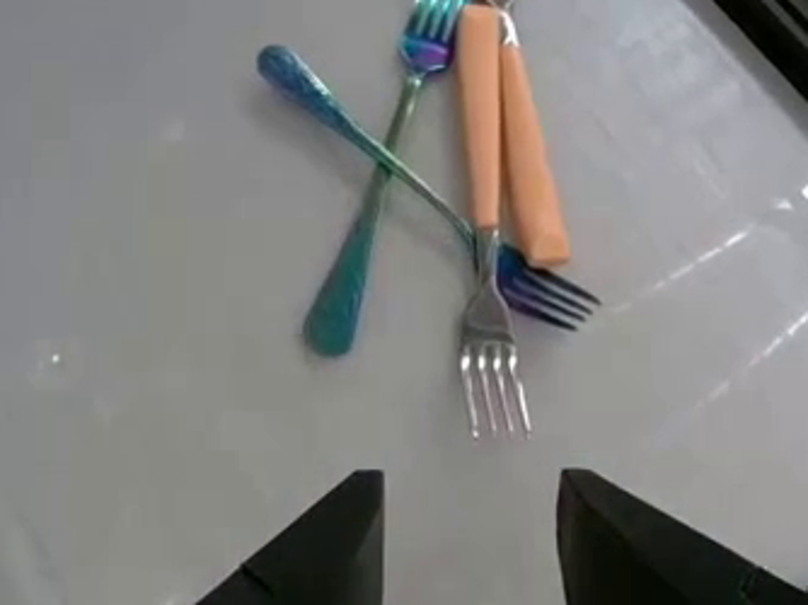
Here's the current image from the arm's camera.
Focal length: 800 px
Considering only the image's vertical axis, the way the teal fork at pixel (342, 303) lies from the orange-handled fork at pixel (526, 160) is down.
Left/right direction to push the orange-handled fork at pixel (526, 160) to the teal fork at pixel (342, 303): left.
